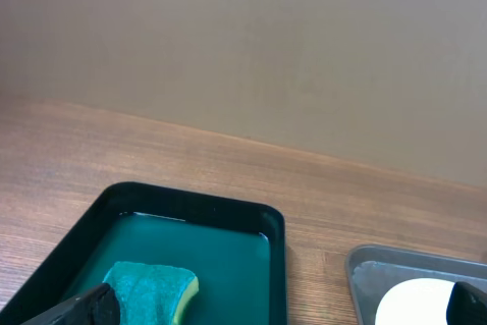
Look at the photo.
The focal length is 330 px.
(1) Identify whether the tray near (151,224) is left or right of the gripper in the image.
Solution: left
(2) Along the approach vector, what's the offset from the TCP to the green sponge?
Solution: 11.9 cm
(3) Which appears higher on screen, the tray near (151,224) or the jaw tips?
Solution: the tray near (151,224)
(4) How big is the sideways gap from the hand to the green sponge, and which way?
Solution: left by 9.7 cm
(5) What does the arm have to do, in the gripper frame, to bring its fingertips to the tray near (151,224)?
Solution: left by 14.1 cm, down by 12.1 cm, forward by 22.6 cm
